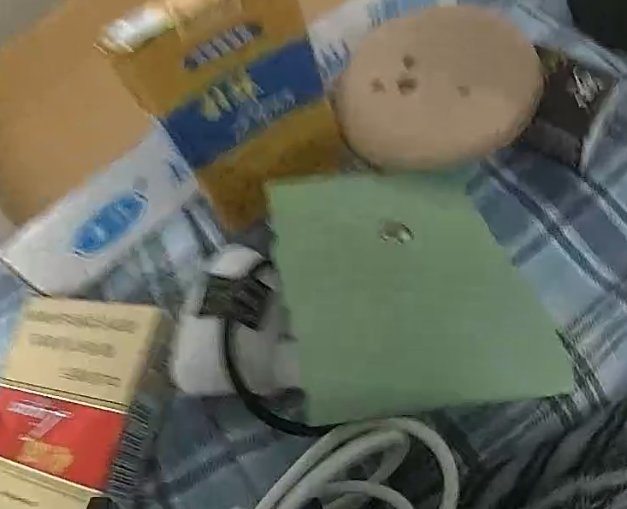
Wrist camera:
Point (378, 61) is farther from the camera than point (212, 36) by 4.7 cm.
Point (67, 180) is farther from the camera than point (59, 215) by 7.2 cm.
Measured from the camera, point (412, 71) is 17.9 cm away.
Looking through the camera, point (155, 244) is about 19.4 cm away.
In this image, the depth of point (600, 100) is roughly 17.1 cm.
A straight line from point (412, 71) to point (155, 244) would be 11.6 cm long.
